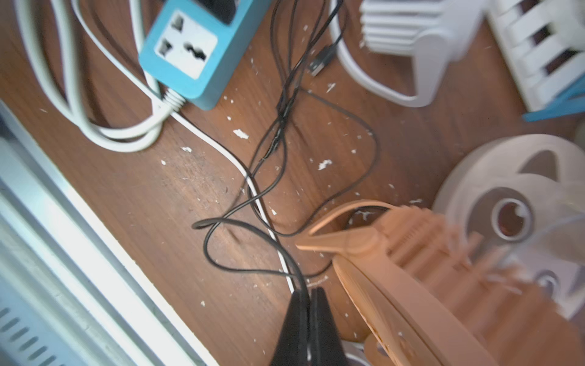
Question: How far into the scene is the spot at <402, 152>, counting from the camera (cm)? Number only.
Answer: 20.8

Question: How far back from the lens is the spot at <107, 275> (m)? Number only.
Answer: 0.190

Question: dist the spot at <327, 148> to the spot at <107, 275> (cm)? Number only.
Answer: 23.5

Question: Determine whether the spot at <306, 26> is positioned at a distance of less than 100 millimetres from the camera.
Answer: Nope

